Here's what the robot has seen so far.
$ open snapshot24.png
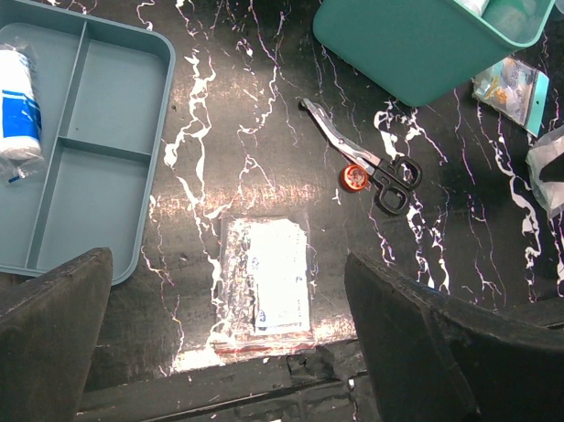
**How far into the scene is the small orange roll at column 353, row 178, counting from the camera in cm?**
38.8

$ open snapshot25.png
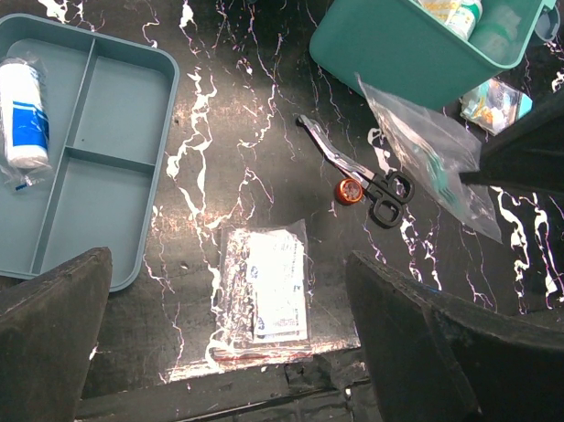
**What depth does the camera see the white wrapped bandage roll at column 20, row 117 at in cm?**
28.5

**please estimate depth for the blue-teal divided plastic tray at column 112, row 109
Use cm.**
34.1

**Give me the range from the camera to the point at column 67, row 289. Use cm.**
10.4

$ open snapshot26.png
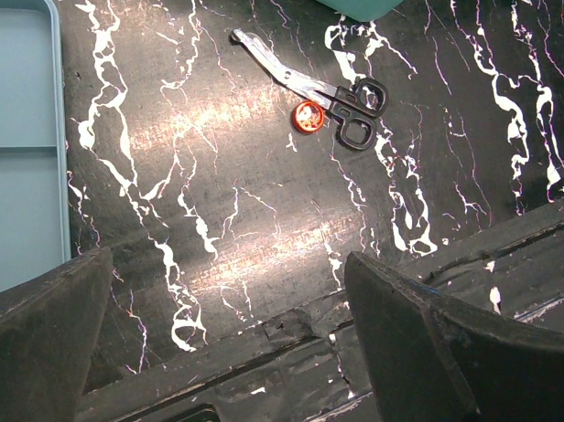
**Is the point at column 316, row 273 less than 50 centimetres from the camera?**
Yep

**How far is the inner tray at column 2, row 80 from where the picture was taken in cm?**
25.7

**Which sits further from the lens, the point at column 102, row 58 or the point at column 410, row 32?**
point at column 410, row 32

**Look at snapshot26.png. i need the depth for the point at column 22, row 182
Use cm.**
26.2

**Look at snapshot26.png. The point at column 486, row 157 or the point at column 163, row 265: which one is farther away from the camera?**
point at column 486, row 157

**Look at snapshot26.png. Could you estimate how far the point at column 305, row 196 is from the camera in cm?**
33.4

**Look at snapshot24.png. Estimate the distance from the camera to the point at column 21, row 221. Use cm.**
28.8

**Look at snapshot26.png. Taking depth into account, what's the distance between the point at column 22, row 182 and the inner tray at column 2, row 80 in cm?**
7.4

